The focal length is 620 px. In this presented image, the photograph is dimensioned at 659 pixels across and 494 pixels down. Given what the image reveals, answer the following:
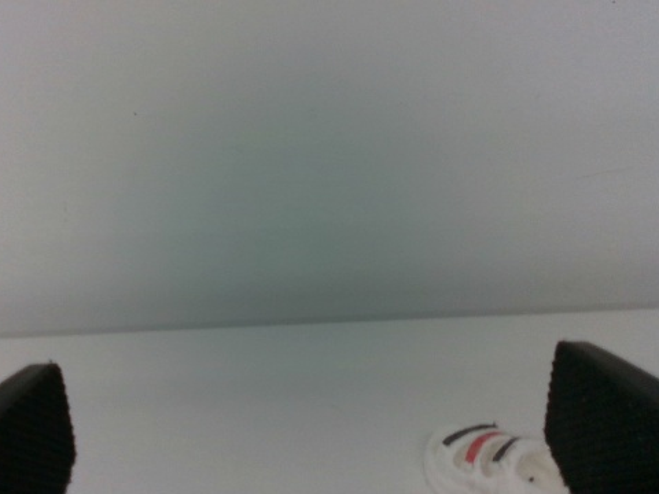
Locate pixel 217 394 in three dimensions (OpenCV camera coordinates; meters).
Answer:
(-0.091, 0.121, 0.503)

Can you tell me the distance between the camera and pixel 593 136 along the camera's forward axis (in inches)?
24.72

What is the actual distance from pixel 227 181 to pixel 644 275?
45.6 centimetres

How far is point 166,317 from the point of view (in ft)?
2.218

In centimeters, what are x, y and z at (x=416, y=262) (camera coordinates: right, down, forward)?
(9.3, 1.7, 67.0)

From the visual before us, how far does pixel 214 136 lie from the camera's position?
0.602m

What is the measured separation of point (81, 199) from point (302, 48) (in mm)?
267

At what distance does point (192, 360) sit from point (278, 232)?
166 millimetres

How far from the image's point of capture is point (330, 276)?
670 millimetres

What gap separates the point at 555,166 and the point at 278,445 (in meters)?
0.393

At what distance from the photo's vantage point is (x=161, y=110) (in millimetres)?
588

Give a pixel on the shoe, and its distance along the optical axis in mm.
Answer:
(492, 454), 425 mm

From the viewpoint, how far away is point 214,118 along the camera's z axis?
0.595 m

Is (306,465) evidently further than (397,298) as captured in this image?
No

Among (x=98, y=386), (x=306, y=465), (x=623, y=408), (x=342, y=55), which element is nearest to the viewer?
(x=623, y=408)

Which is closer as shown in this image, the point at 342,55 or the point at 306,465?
the point at 306,465

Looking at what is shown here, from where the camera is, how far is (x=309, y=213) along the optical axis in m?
0.640

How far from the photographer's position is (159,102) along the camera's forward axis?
1.919 ft
